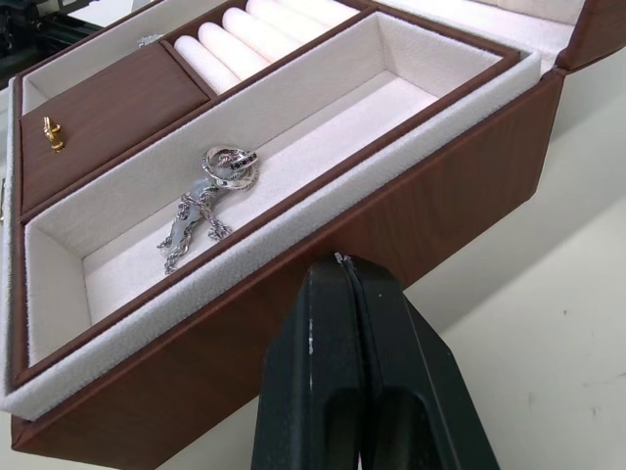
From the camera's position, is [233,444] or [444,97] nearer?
[444,97]

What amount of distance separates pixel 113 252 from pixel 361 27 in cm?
12.7

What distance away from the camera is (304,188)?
0.093 meters

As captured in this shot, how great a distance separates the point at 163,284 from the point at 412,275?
0.260 feet

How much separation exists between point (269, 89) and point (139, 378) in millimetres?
105

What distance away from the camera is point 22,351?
0.297 ft

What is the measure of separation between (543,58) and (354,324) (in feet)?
0.320

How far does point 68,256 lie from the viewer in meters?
0.139

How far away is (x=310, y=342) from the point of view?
6.1 centimetres

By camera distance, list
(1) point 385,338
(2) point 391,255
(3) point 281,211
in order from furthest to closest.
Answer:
(2) point 391,255 > (3) point 281,211 > (1) point 385,338

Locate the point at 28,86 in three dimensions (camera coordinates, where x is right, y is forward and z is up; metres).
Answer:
(-0.161, 0.216, 0.084)

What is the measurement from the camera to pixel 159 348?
0.088 m

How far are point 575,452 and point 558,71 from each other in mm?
99

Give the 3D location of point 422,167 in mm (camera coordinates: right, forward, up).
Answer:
(28, 96, 17)

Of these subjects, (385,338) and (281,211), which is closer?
(385,338)

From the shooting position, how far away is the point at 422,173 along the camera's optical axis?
0.097 m

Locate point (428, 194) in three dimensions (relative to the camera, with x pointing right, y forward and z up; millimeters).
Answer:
(32, 103, 11)

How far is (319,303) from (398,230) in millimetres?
44

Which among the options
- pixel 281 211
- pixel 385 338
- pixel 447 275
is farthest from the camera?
pixel 447 275

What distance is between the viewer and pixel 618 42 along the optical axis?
101mm

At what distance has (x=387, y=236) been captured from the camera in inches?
4.10

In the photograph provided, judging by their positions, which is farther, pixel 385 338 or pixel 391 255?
pixel 391 255

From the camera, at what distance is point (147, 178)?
0.453ft
